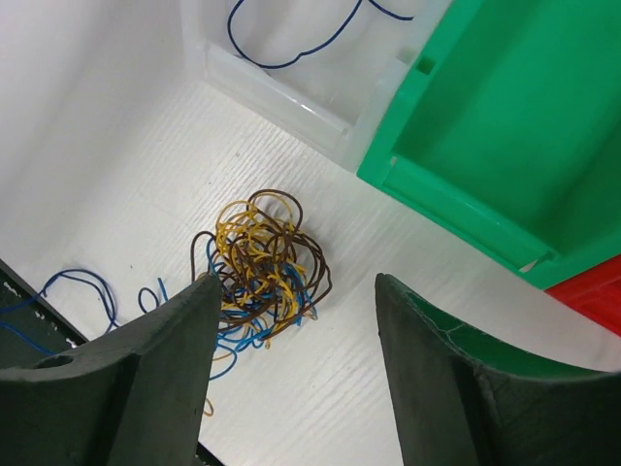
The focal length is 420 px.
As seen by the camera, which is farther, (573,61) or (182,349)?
(573,61)

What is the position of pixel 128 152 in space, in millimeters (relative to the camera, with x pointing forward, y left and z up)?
(295, 130, 57)

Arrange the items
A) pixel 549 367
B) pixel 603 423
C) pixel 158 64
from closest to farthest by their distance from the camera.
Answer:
pixel 603 423
pixel 549 367
pixel 158 64

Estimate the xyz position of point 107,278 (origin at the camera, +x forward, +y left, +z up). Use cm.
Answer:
(30.9, 15.3, -3.4)

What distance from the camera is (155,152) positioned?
0.292 m

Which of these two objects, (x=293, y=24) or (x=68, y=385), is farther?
(x=293, y=24)

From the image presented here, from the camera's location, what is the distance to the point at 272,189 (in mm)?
280

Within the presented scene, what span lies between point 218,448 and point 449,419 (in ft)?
0.917

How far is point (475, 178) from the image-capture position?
0.256m

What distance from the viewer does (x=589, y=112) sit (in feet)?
0.792

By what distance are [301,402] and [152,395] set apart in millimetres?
230

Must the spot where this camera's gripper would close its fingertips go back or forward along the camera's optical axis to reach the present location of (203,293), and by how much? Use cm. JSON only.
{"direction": "back", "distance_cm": 2.7}

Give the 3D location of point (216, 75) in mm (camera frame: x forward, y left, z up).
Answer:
(246, 56, 93)

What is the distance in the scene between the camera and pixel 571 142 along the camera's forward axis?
24.5 cm

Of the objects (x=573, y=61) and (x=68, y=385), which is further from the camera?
(x=573, y=61)

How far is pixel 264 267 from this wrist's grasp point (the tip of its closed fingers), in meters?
0.121

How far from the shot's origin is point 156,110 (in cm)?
28.8

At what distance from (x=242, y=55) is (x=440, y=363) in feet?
0.788

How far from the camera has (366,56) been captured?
0.851ft

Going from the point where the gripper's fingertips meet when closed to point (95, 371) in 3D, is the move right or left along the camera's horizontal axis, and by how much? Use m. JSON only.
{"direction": "left", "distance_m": 0.028}

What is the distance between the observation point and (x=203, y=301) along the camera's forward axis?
0.399 ft

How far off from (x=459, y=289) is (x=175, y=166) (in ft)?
0.679

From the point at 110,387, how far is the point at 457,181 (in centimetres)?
23.5

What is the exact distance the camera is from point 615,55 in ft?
0.775

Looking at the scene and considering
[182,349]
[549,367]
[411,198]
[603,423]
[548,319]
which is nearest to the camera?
[603,423]

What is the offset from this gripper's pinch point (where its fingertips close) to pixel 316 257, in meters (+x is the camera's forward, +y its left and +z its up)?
(0.123, -0.009, 0.001)

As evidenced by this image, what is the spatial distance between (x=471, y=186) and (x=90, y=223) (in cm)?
26.7
